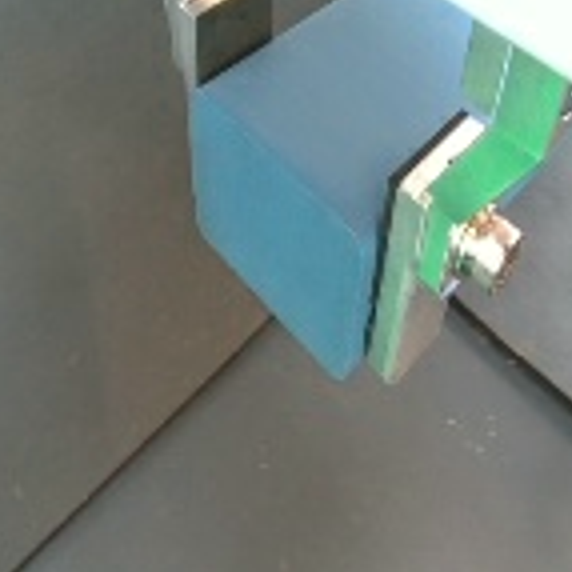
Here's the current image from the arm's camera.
**Pixel <382, 62> further away than pixel <130, 546>? True or false?**
false

**What's the distance between pixel <382, 62> and pixel <414, 130>?**
about 2.0 centimetres

**Please report the distance between the lens and pixel <226, 570>.**
about 30.9 centimetres

**How far off is pixel <10, 530> from pixel <266, 46>?**
about 23.0 centimetres

**Compute the depth of pixel <266, 46> in camera coordinates.**
about 15.1 centimetres

**Checking: how far is pixel <10, 530> from my camera right now?**
about 29.1 centimetres

**Which lies at the greater depth: pixel <6, 302> or pixel <414, 130>?**
pixel <6, 302>

**Pixel <226, 570> from pixel <6, 302>, distance?**
about 14.6 centimetres

